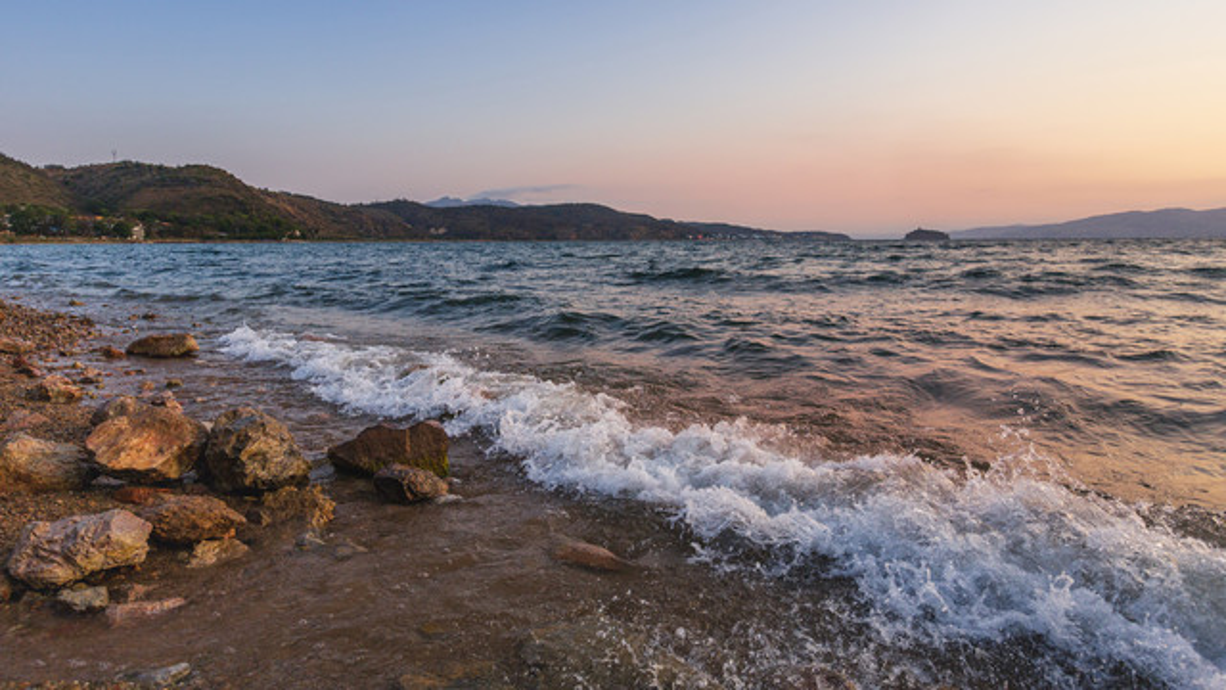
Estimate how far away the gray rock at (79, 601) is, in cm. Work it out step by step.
Opposite edges: (56, 601), (110, 597)
Real size ≈ 28.0 cm
Apparent size = √((110 - 56)² + (601 - 597)²) = 54 px
Focal length ≈ 560 px
Depth = focal length × real size / apparent size = 560 × 28.0 / 54 = 290.4 cm
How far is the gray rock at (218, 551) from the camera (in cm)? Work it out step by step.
Opposite edges: (188, 556), (249, 548)
Real size ≈ 38.3 cm
Apparent size = √((249 - 188)² + (556 - 548)²) = 62 px
Depth = focal length × real size / apparent size = 560 × 38.3 / 62 = 345.9 cm
